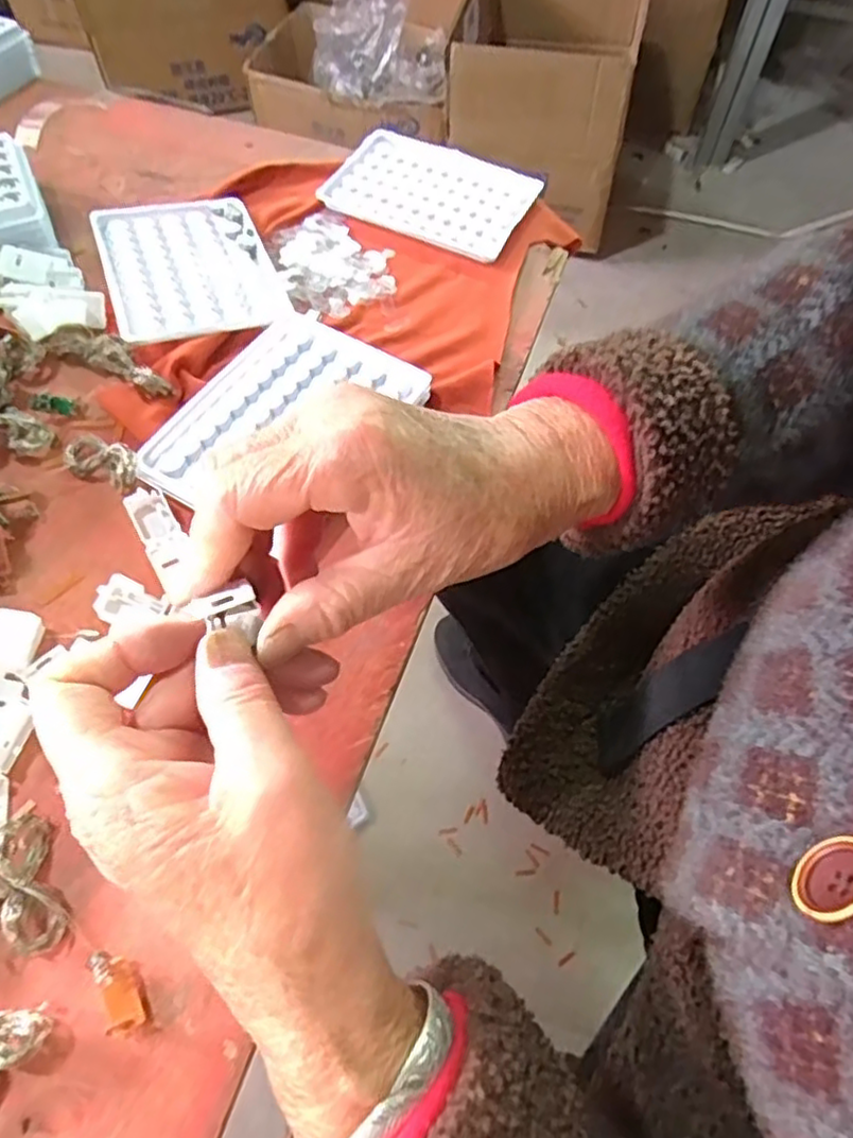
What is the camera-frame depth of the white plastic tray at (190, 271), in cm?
42.3
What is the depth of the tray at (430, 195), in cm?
47.5
